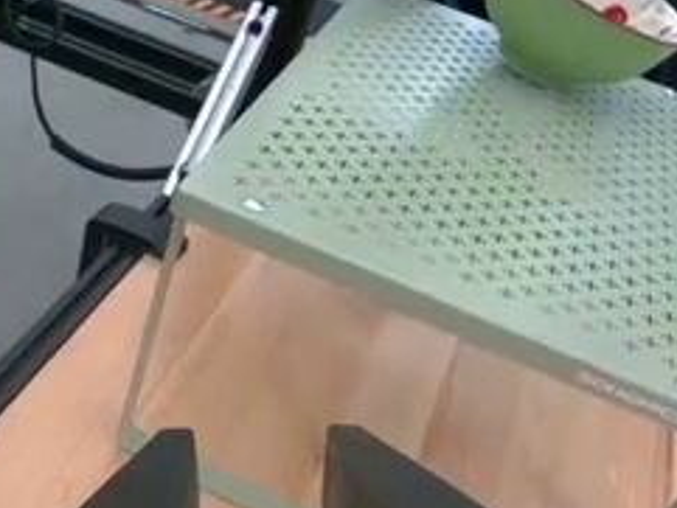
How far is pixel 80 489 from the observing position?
0.41 m

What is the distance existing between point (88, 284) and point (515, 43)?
276mm

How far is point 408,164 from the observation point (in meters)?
0.43

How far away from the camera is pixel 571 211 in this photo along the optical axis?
438 millimetres

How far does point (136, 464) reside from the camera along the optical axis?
0.09 metres

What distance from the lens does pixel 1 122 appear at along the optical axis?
7.322 feet

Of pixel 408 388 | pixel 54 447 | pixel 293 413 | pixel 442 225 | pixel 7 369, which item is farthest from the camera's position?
pixel 408 388

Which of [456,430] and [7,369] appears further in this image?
[456,430]

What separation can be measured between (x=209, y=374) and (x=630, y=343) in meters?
0.23

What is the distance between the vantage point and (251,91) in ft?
2.26

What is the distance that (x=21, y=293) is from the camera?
1.75 metres

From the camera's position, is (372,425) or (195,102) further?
(195,102)

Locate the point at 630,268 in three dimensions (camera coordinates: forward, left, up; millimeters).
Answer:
(411, -120, -7)

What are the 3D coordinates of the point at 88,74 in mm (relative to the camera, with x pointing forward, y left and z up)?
(752, 211, 151)

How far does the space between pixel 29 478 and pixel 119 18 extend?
0.47m

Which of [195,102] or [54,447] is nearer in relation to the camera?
[54,447]

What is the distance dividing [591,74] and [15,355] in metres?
0.34

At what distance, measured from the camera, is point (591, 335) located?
1.185ft

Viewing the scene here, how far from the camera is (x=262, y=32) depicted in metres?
0.67

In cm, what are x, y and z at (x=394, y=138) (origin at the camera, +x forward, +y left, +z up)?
(44.4, -2.4, 5.3)

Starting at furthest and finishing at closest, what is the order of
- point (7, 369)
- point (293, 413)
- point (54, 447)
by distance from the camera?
1. point (293, 413)
2. point (7, 369)
3. point (54, 447)

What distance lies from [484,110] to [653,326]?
16.7 cm

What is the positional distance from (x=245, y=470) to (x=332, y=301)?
0.535 feet
